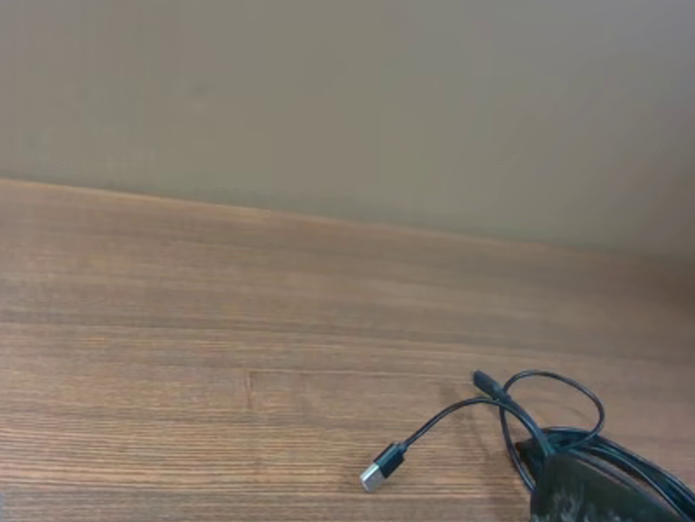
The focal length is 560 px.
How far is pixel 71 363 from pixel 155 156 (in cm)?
30.4

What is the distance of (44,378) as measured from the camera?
0.322m

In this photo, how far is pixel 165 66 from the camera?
1.787 ft

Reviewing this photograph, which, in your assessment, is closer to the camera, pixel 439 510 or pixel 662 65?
pixel 439 510

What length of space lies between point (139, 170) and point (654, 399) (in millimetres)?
526

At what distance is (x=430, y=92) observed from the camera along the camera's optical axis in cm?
62.8

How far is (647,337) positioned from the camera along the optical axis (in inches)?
22.98

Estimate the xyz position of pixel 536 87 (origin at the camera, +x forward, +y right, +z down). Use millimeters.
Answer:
(655, 204, -190)

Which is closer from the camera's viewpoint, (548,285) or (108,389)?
(108,389)

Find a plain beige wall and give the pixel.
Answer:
(271, 87)

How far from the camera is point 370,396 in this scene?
15.47 inches

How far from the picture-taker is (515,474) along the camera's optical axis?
1.193 feet

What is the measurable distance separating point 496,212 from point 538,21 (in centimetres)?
21.6

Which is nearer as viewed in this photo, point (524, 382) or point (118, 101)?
point (524, 382)

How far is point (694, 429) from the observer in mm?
463

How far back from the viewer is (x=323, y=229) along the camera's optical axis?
623 mm

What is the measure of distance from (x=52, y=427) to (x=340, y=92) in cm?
44.0

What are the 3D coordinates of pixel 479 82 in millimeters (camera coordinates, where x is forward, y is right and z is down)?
(635, 139, -192)
